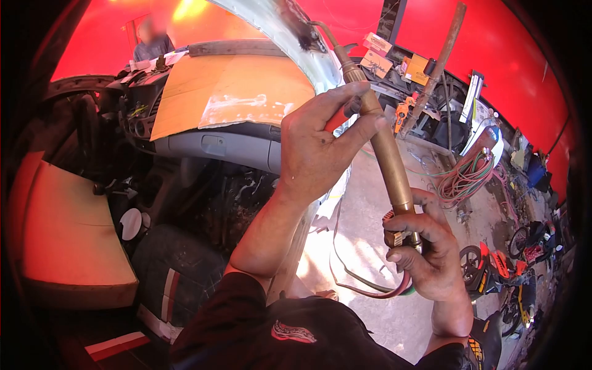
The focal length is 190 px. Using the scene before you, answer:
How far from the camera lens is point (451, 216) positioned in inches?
74.20

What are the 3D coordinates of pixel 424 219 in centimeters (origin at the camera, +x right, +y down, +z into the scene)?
(13.0, 2.7, 15.3)

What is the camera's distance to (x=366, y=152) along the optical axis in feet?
7.487

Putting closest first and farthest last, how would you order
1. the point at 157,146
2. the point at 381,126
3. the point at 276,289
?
1. the point at 381,126
2. the point at 157,146
3. the point at 276,289

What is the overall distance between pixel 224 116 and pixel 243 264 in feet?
1.099

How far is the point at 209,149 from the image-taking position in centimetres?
60.1

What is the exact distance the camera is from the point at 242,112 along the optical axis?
0.403m

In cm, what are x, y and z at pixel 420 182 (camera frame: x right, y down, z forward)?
(174.1, -13.6, 215.9)

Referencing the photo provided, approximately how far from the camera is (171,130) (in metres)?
0.428

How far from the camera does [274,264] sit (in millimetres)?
308

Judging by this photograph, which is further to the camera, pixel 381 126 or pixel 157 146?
pixel 157 146

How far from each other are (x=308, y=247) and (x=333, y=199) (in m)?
0.471

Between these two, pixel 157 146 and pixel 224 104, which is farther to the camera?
pixel 157 146

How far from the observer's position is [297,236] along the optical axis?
97.1 centimetres

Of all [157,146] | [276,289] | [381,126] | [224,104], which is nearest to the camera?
[381,126]

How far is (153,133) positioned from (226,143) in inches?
9.76

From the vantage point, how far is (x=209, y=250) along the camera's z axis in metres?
0.663

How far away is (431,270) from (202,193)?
0.982 m

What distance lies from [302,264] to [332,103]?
1458 millimetres

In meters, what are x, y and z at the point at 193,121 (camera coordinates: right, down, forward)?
(-0.264, -0.190, 0.424)

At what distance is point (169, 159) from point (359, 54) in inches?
106.16

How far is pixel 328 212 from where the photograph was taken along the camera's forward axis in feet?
5.020

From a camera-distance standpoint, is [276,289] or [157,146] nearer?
[157,146]
